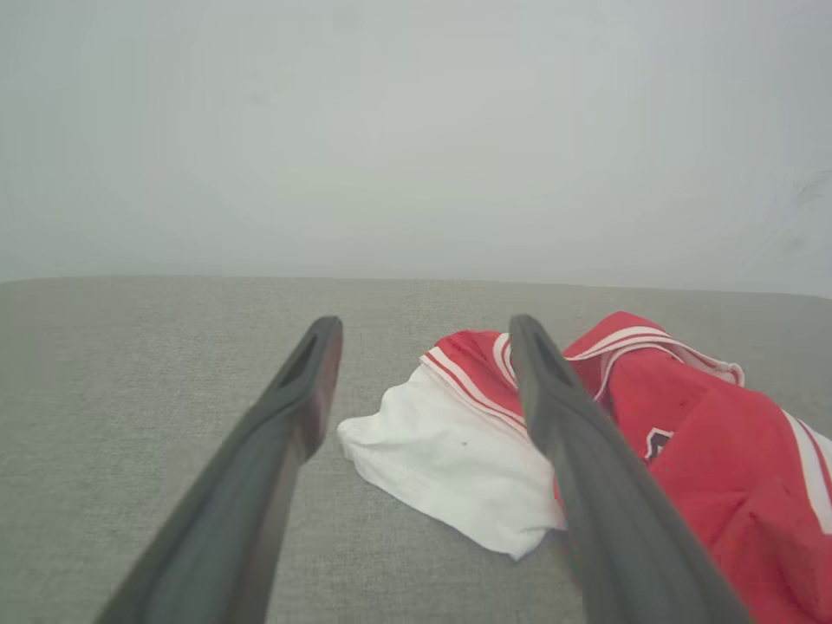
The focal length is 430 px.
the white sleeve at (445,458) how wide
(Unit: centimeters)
6 centimeters
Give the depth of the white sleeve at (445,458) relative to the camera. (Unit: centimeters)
23 centimeters
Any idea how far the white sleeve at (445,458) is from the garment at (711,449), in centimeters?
13 centimeters
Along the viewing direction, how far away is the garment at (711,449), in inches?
8 inches
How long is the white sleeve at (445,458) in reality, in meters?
0.11 meters
